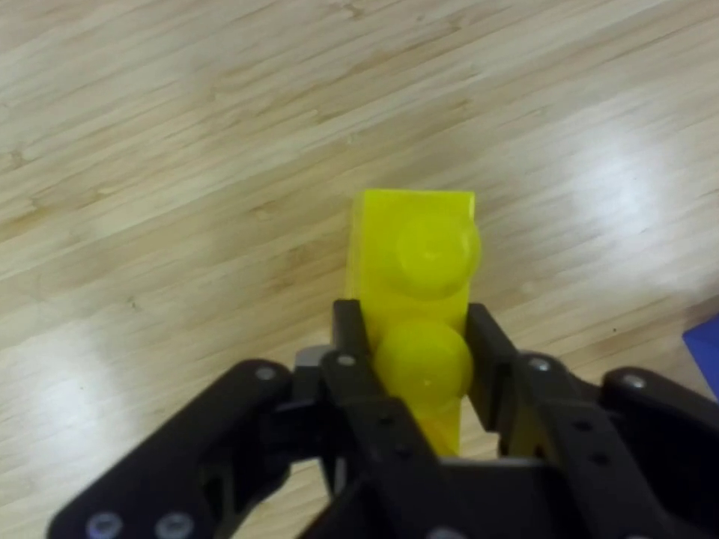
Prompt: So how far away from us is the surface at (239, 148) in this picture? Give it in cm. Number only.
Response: 23.9

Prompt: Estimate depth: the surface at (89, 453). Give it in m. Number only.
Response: 0.256

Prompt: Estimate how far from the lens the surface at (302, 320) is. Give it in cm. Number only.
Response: 25.2

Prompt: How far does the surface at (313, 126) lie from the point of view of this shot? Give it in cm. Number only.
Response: 24.0

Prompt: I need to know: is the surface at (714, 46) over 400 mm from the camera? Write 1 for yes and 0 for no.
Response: 0

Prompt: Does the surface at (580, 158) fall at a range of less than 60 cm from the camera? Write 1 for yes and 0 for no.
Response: 1

